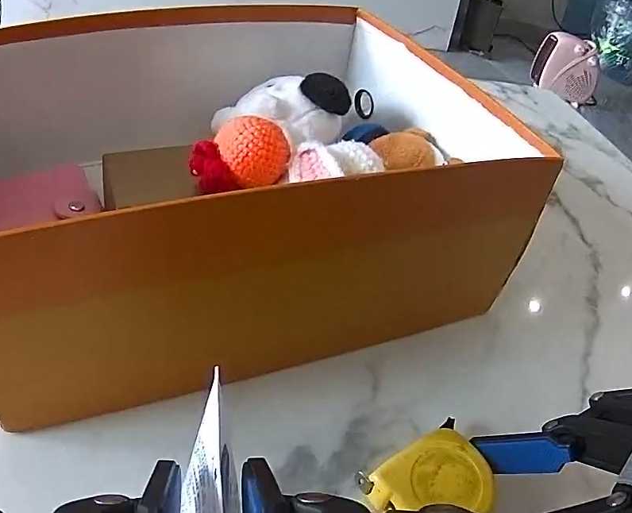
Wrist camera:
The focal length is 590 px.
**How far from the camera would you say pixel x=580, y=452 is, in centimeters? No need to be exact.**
The camera is 23 centimeters from pixel x=580, y=452.

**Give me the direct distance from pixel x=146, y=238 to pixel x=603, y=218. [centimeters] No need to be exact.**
It's about 45 centimeters.

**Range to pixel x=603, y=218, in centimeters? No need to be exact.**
Estimated at 51 centimeters.

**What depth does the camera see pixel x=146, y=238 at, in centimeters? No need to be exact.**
Somewhere near 21 centimeters.

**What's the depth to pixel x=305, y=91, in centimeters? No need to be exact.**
37 centimeters, roughly.

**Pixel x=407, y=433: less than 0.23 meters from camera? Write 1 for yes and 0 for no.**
0

